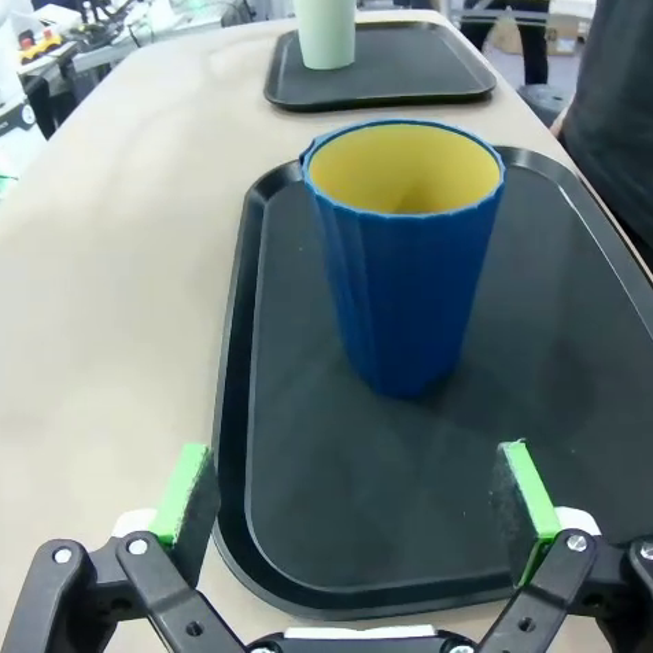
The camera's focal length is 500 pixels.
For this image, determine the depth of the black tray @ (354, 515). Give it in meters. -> The camera is 0.216 meters from the black tray @ (354, 515).
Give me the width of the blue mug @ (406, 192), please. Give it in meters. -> 0.074 meters or so.
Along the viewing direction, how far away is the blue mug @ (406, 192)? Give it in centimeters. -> It's about 24.3 centimeters away.
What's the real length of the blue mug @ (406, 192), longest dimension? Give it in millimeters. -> About 131 millimeters.
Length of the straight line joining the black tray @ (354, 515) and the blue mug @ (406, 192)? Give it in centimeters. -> Somewhere around 15.8 centimeters.
